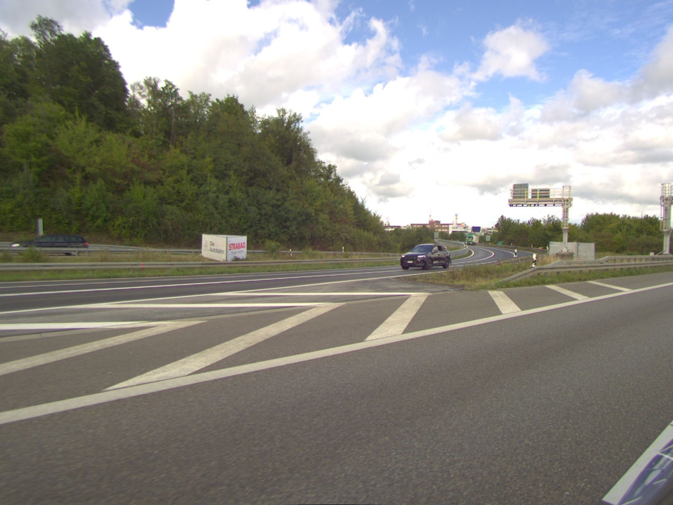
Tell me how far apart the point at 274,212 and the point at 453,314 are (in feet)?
159

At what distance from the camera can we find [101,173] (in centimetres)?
4435

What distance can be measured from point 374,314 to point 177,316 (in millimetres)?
4349

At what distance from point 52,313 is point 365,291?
8.88 m

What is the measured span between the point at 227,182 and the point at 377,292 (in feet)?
145

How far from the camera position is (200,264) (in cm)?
2548

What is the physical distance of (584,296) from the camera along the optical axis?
525 inches

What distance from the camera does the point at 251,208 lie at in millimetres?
52034

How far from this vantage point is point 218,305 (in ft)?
35.5

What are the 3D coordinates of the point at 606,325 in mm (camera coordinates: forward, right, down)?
(8205, 5291, 1371)

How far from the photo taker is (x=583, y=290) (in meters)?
15.5

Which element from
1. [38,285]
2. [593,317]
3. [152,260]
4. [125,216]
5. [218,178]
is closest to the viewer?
[593,317]

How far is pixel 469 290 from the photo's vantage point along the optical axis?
1540 cm

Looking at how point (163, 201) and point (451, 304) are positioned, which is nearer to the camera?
point (451, 304)

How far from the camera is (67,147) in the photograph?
132 ft

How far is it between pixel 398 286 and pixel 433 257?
13.0 metres

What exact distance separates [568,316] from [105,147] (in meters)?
46.0

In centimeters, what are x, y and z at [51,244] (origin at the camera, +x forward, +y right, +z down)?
(2916, -1989, -55)

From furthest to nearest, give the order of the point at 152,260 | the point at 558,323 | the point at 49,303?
the point at 152,260 > the point at 49,303 > the point at 558,323

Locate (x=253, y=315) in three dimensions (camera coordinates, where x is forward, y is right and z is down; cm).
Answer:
(929, -184, 135)

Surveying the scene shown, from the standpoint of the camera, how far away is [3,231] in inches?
1349

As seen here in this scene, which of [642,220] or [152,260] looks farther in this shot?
[642,220]

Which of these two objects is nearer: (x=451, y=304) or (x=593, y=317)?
(x=593, y=317)
